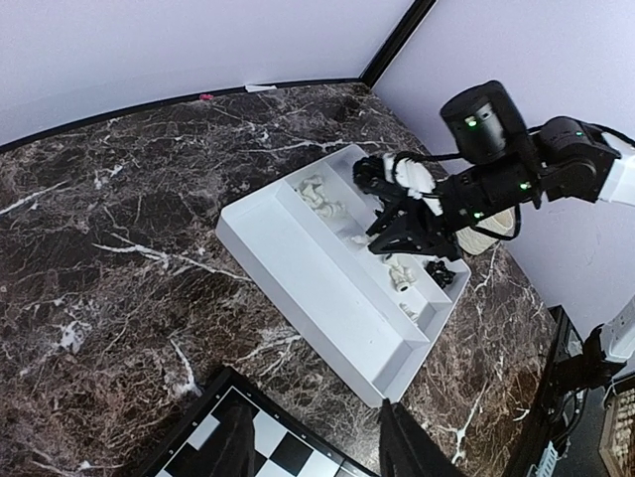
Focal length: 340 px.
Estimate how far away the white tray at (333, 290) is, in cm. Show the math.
True size: about 26.9 cm
Opposite edges: (277, 181), (429, 350)
Size in the image = sqrt((429 - 277)^2 + (350 - 181)^2) = 227 px
Distance from the camera = focal length * true size / size in the image = 340 * 26.9 / 227 = 40.3 cm
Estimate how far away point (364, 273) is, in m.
0.39
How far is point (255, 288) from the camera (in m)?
0.35
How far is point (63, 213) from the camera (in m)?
0.29
